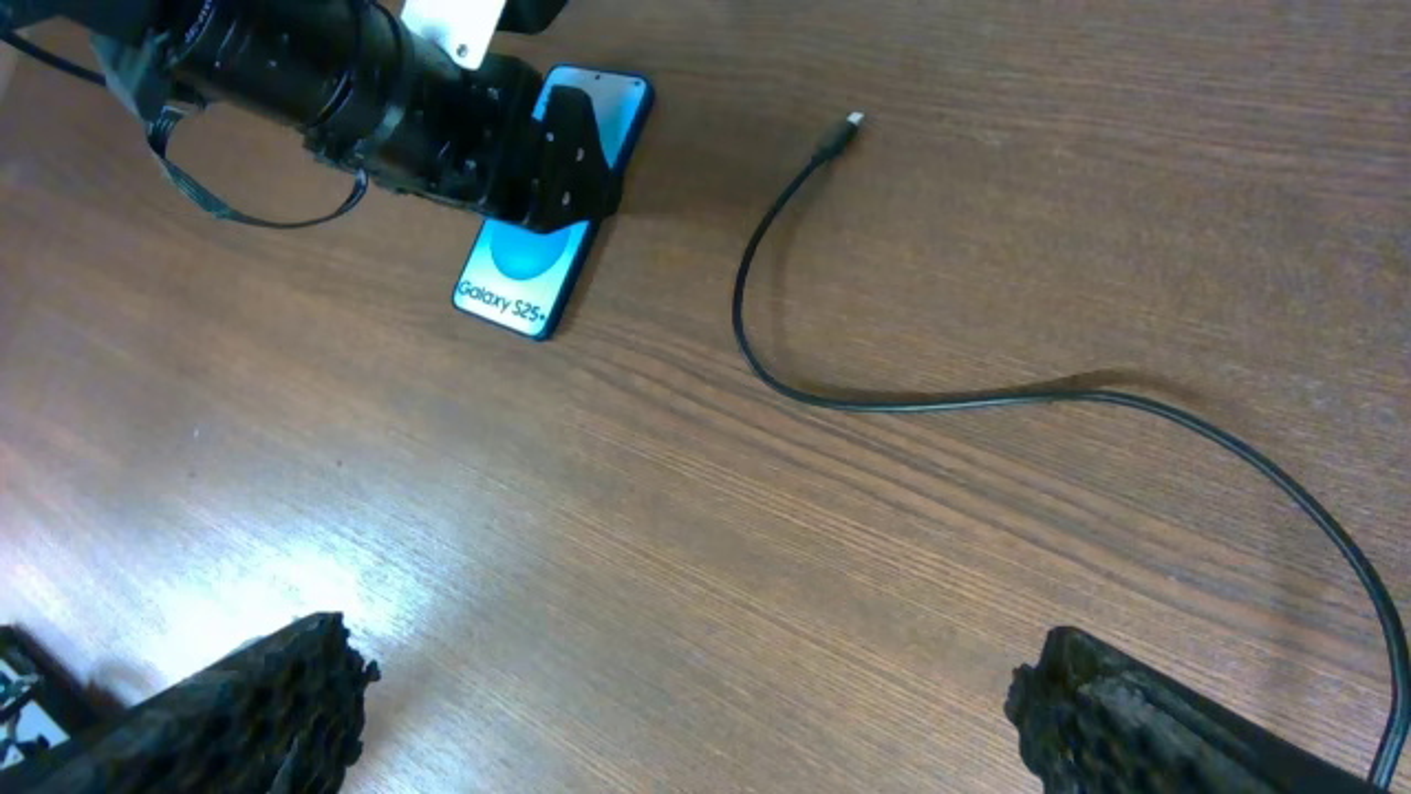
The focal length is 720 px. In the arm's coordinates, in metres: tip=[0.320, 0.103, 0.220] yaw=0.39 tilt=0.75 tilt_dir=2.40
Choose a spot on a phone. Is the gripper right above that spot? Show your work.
Phone: pixel (521, 265)
Where the gripper would land: (898, 595)
Error right in the image ≈ -0.193 m
Error up in the image ≈ 0.175 m
Image right, in the arm's axes = (cos(yaw), sin(yaw)) = (cos(0.39), sin(0.39)) = (0.925, 0.380)
Image up, in the arm's axes = (-sin(yaw), cos(yaw)) = (-0.380, 0.925)
Move = error right · image right + error up · image up = -0.193 · (0.925, 0.380) + 0.175 · (-0.380, 0.925) = (-0.245, 0.089) m
Target = tip + move = (0.320, 0.103) + (-0.245, 0.089) = (0.075, 0.192) m
Length of the move = √((-0.245)² + 0.089²) = 0.261 m
Lined up (within 0.02 m)? 0.261 ≥ 0.02, so no
